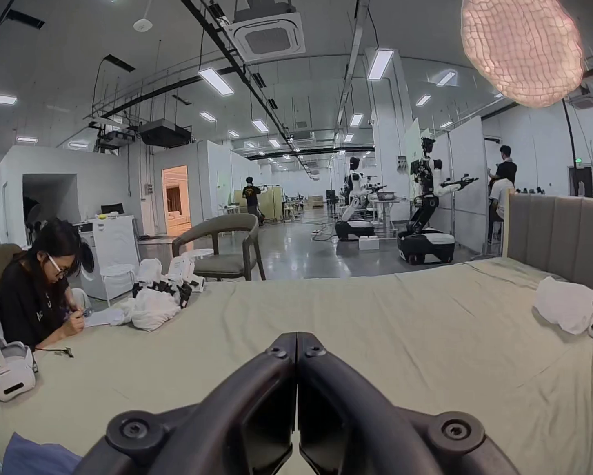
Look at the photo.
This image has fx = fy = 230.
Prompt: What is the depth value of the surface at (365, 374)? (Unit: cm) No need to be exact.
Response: 42

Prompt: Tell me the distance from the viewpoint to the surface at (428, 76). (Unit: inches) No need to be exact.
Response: 199

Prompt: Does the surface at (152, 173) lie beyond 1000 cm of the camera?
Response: no

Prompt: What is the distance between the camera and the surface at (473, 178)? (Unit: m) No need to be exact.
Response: 2.13

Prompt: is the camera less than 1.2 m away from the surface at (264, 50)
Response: no

